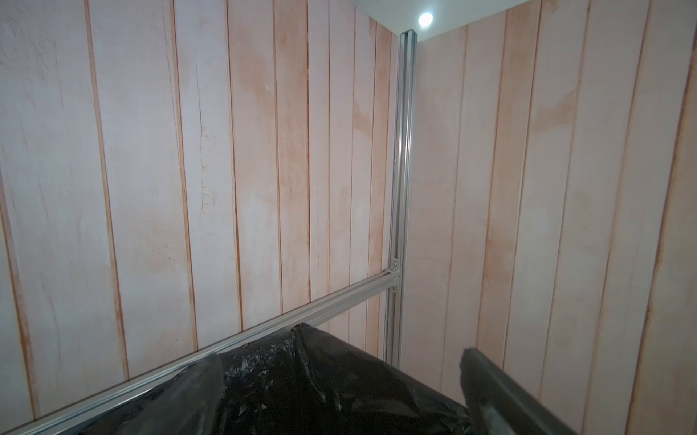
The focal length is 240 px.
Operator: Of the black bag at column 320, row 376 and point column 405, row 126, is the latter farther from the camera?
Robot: yes
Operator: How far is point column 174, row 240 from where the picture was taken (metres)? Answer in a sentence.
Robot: From the viewpoint of this photo, point column 174, row 240 is 0.315 metres away.
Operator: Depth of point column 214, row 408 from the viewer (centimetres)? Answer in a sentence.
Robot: Seen from the camera, point column 214, row 408 lies at a depth of 8.8 centimetres.
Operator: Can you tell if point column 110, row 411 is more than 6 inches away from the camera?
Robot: yes
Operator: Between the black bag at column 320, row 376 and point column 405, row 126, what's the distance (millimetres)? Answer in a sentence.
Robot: Going straight from the black bag at column 320, row 376 to point column 405, row 126 covers 552 millimetres.
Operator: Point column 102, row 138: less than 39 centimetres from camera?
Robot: yes
